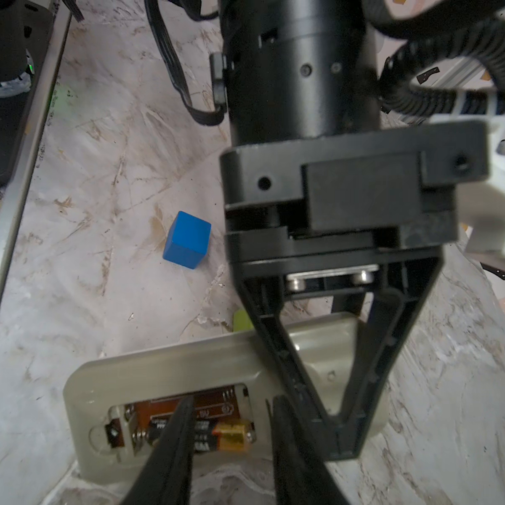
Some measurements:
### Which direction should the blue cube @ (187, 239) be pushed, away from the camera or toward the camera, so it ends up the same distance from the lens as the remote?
toward the camera

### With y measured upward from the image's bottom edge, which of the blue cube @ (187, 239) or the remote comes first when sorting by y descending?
the blue cube

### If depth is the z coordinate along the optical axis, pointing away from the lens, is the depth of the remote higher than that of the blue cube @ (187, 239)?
no

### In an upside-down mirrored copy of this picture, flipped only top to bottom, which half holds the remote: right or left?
left

